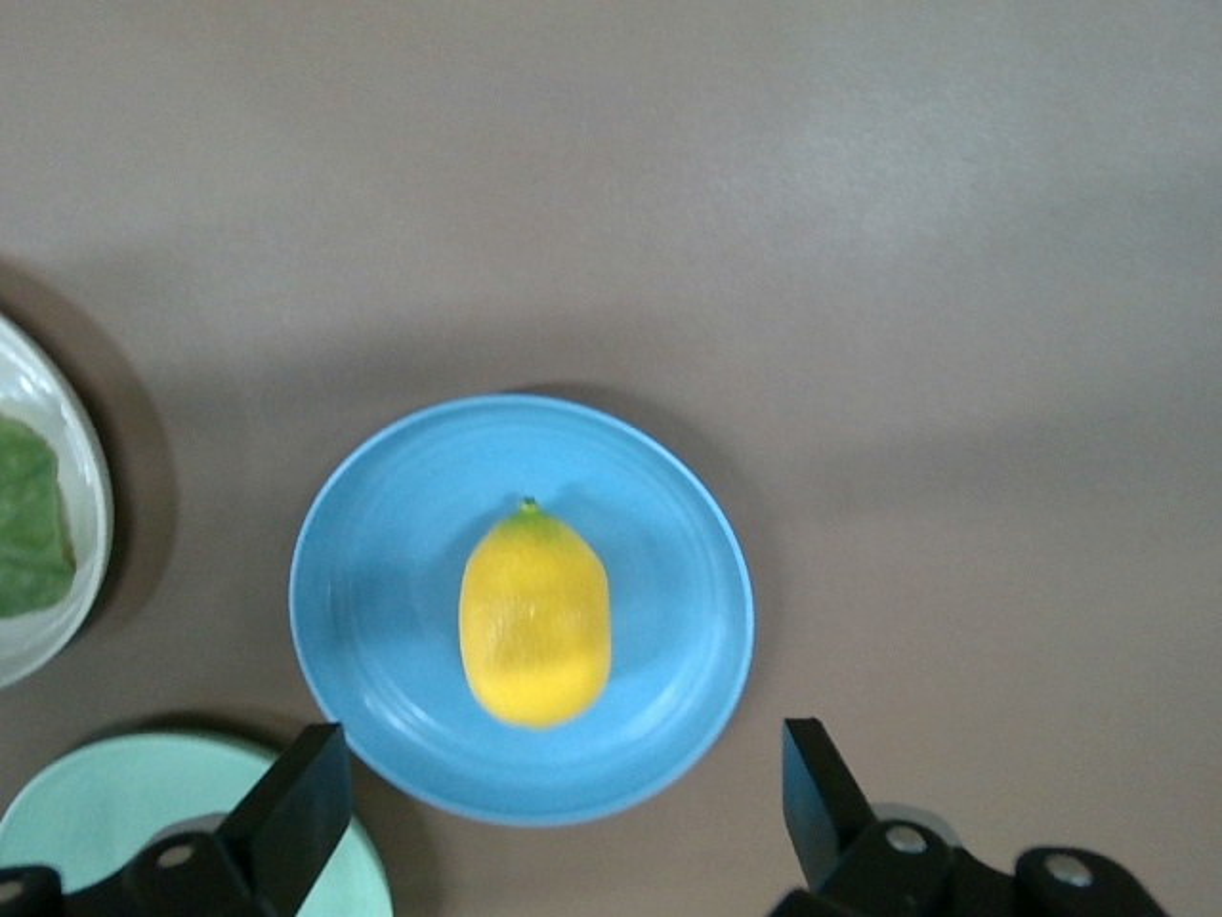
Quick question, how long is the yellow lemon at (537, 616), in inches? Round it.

Somewhere around 3 in.

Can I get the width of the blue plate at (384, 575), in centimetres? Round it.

About 20 cm.

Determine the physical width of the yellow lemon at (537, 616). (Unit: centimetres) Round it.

Looks like 6 cm.

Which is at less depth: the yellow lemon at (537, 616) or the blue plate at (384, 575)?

The nearer one is the yellow lemon.

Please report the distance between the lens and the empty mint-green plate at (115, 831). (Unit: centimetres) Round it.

Maybe 37 cm.

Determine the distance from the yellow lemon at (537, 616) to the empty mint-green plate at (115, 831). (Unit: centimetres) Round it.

Roughly 27 cm.

